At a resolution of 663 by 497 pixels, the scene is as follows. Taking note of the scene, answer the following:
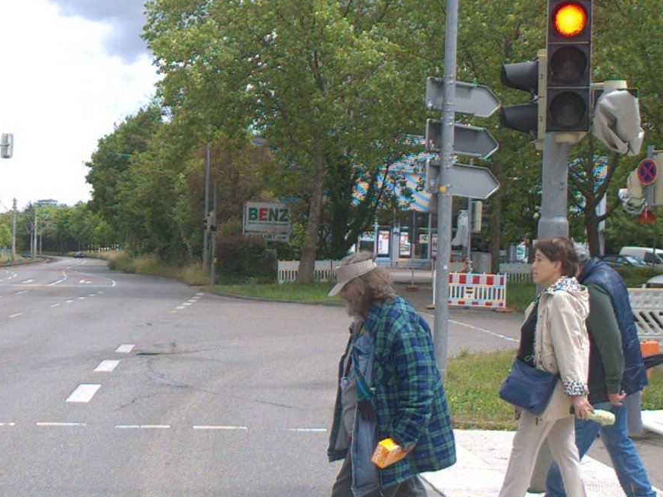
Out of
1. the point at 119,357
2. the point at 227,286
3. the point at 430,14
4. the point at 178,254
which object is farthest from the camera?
the point at 178,254

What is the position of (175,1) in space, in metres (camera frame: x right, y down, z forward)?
(-5.58, -8.41, 43.44)

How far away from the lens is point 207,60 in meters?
41.5

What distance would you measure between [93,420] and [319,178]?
36076mm

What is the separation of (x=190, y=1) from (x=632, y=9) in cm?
1580

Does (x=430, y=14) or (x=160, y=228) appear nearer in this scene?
(x=430, y=14)

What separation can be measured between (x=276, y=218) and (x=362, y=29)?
12.1 m

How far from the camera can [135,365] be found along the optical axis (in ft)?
53.4

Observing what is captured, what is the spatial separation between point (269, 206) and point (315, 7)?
1535cm

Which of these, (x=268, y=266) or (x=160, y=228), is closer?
(x=268, y=266)

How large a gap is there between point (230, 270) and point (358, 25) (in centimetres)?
1201

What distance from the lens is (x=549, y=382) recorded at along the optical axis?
6.66 metres

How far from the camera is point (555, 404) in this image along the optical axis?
6593 mm

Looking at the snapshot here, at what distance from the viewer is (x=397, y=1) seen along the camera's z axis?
48.0 metres

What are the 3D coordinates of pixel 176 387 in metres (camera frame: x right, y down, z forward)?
(-1.77, 1.53, 13.97)

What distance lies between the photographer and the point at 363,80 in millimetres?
40943

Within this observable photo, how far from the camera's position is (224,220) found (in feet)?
191

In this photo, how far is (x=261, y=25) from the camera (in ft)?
137

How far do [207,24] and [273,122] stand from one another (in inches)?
252

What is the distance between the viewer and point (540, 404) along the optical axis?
659 centimetres

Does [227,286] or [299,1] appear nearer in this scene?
[299,1]

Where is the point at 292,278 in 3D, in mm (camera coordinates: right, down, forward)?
(-1566, 1152, 49549)

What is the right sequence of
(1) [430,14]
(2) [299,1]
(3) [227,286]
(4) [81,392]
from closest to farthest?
1. (4) [81,392]
2. (2) [299,1]
3. (1) [430,14]
4. (3) [227,286]
